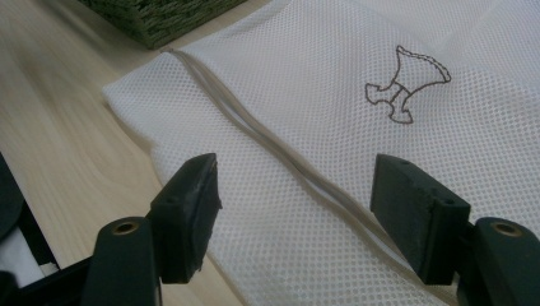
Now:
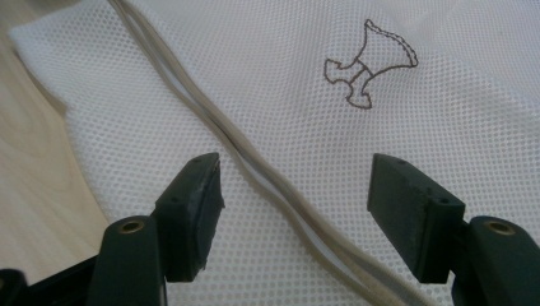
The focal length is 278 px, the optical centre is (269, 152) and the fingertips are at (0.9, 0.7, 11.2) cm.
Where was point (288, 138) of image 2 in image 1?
[341, 155]
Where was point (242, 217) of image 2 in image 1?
[310, 227]
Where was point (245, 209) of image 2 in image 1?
[311, 220]
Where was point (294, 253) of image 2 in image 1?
[362, 256]
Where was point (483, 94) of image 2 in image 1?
[520, 100]
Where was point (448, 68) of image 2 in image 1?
[481, 79]
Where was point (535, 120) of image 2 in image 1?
out of view
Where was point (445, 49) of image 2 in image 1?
[474, 62]
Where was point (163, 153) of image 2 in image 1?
[234, 177]
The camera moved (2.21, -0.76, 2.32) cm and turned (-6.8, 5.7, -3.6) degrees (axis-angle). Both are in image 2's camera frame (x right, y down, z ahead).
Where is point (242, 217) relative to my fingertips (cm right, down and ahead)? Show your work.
Match in image 1: (310, 227)
Lens distortion: small
Corrected for the turn = (310, 227) rotated by (6.8, -5.7, 3.6) degrees = (278, 194)
Disparity in x = 278 - 242 = 36 px
Pixels from centre = 278 - 269 = 9 px
Depth = (focal length · move right - pixels from centre · move ahead) / disparity = (278 · 2.21 - 9 · 2.32) / 36 = (614.38 - 20.88) / 36 = 593.5 / 36 = 16.5 cm
Right of the camera = (x - centre x) · depth / focal length = (242 - 269) · 16.5 / 278 = -1.6 cm
Down from the camera = (y - centre y) · depth / focal length = (217 - 152) · 16.5 / 278 = 3.9 cm
From the fingertips = (right, down, depth) - fingertips = (-1.6, 3.9, 16.5) - (0.9, 0.7, 11.2) = (-2.5, 3.2, 5.3) cm
Between the fingers? no
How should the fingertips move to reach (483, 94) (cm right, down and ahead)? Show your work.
Match in image 1: (520, 100)
Lens distortion: small
Corrected for the turn = (520, 100) rotated by (6.8, -5.7, 3.6) degrees = (483, 85)
Disparity in y = 85 - 94 = -9 px, too small to triangulate
Estimated depth ≈ 20.4 cm
Right of the camera ≈ 15.9 cm
Down from the camera ≈ -4.3 cm
From the fingertips = (right, down, depth) - fingertips = (15.9, -4.3, 20.4) - (0.9, 0.7, 11.2) = (15.0, -5.0, 9.2) cm
Between the fingers? no
